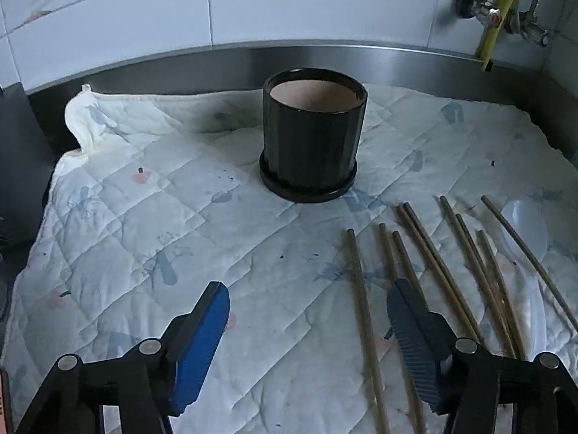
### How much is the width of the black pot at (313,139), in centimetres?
about 9.8 centimetres

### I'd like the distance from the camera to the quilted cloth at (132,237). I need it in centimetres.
about 28.0 centimetres

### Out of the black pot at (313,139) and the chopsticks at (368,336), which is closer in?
the chopsticks

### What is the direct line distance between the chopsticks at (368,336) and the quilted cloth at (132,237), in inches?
about 9.7 inches

